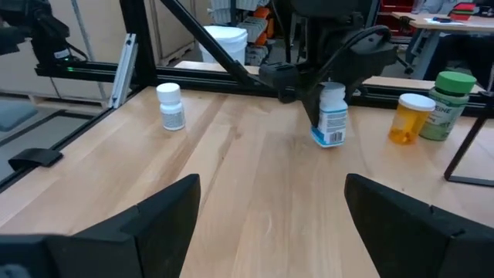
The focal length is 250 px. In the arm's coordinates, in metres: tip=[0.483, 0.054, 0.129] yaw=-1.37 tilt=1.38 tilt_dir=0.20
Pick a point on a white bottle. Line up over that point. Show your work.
White bottle: pixel (168, 89)
Going straight down, the gripper lands: below the image
Error right in the image ~ -0.128 m
Error up in the image ~ 0.266 m
Image right, in the arm's axes = (cos(yaw), sin(yaw)) = (cos(-1.37), sin(-1.37)) = (0.199, -0.980)
Image up, in the arm's axes = (-sin(yaw), cos(yaw)) = (0.980, 0.199)
Move = error right * image right + error up * image up = -0.128 * (0.199, -0.980) + 0.266 * (0.980, 0.199) = (0.235, 0.178) m
New position = tip + move = (0.483, 0.054) + (0.235, 0.178) = (0.718, 0.232) m
Length of the move = sqrt(0.235**2 + 0.178**2) = 0.295 m
Lined up already (within 0.02 m)? 0.295 >= 0.02, so no
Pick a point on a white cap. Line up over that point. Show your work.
White cap: pixel (414, 101)
Going straight down, the gripper lands: below the image
Error right in the image ~ 0.222 m
Error up in the image ~ 0.243 m
Image right, in the arm's axes = (cos(yaw), sin(yaw)) = (cos(-1.37), sin(-1.37)) = (0.199, -0.980)
Image up, in the arm's axes = (-sin(yaw), cos(yaw)) = (0.980, 0.199)
Move = error right * image right + error up * image up = 0.222 * (0.199, -0.980) + 0.243 * (0.980, 0.199) = (0.282, -0.169) m
New position = tip + move = (0.483, 0.054) + (0.282, -0.169) = (0.765, -0.115) m
Length of the move = sqrt(0.282**2 + (-0.169)**2) = 0.329 m
Lined up already (within 0.02 m)? 0.329 >= 0.02, so no
